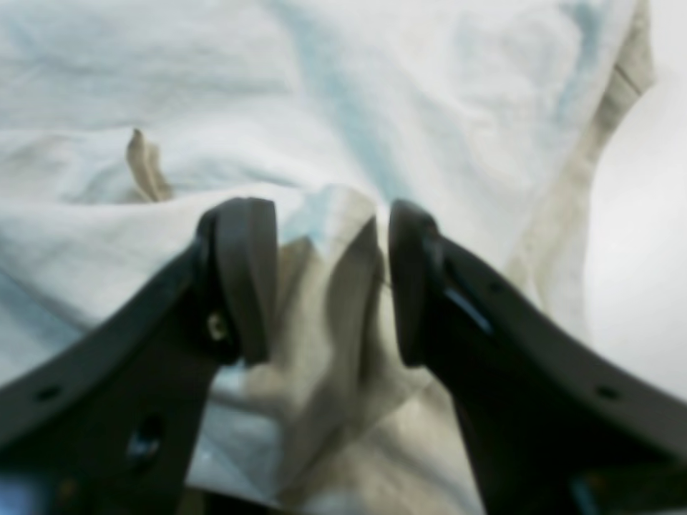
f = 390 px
(1) Which has the lower depth value, the spot at (x=175, y=105) or the spot at (x=411, y=179)?
Solution: spot at (x=411, y=179)
(2) depth of the spot at (x=301, y=159)
Answer in cm.
Solution: 14.8
(3) Work out how far the t-shirt @ (x=87, y=108) is from the camera's viewpoint. Answer in cm.
Solution: 15.3
(4) From the camera, how far is the spot at (x=564, y=385)? Answer in cm.
Solution: 5.5
